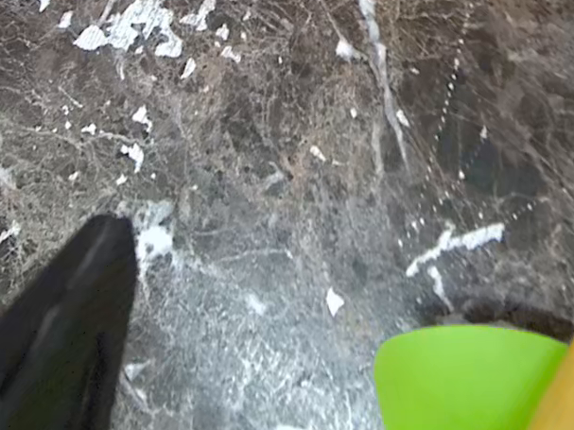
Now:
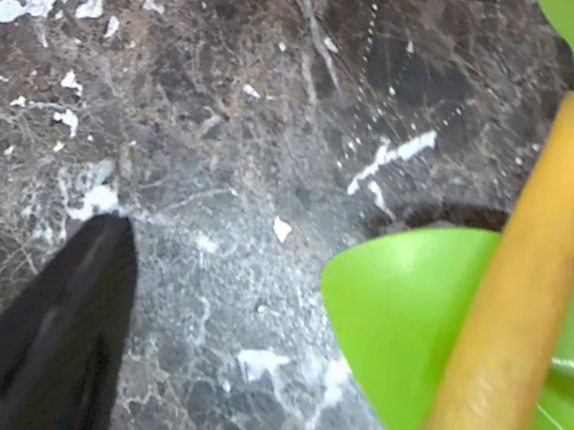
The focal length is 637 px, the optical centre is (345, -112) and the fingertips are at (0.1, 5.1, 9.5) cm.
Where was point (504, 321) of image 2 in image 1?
out of view
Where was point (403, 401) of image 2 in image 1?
out of view
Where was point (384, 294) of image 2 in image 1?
[438, 390]
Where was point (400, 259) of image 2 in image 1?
[457, 354]
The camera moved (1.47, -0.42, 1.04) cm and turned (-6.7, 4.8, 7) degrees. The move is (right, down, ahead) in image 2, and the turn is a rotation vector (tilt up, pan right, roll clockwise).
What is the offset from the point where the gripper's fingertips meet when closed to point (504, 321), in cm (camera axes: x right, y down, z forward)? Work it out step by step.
Same point in image 1: out of view, so can't triangulate
Estimated depth ≈ 17.1 cm
Right of the camera ≈ 4.3 cm
Down from the camera ≈ 10.9 cm
From the fingertips = (right, down, depth) - fingertips = (4.3, 10.9, 17.1) - (0.1, 5.1, 9.5) = (4.2, 5.8, 7.6) cm
Between the fingers? no
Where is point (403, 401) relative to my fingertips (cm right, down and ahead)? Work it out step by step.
Same point in image 1: out of view, so can't triangulate
Estimated depth ≈ 19.1 cm
Right of the camera ≈ 1.7 cm
Down from the camera ≈ 14.4 cm
From the fingertips = (right, down, depth) - fingertips = (1.7, 14.4, 19.1) - (0.1, 5.1, 9.5) = (1.6, 9.3, 9.6) cm
Between the fingers? no
